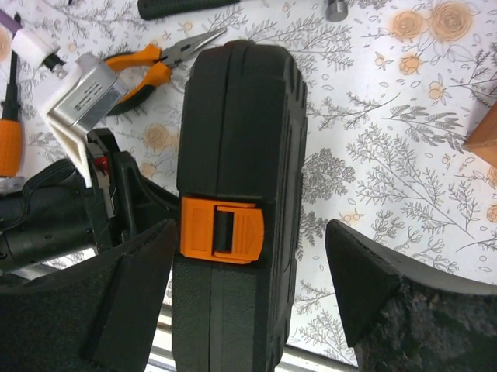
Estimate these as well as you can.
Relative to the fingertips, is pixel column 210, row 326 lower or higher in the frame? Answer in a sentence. Pixel column 210, row 326 is lower in the frame.
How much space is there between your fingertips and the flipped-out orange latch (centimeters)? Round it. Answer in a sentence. The flipped-out orange latch lies roughly 3 cm from the fingertips.
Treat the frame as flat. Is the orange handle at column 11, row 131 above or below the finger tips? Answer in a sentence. In the frame, the orange handle at column 11, row 131 is above the finger tips.
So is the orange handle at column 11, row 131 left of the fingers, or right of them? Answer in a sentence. To center on the orange handle at column 11, row 131, the arm must translate left.
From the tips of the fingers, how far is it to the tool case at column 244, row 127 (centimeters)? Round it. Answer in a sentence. The distance separating the tool case at column 244, row 127 from the fingertips is 6 cm.
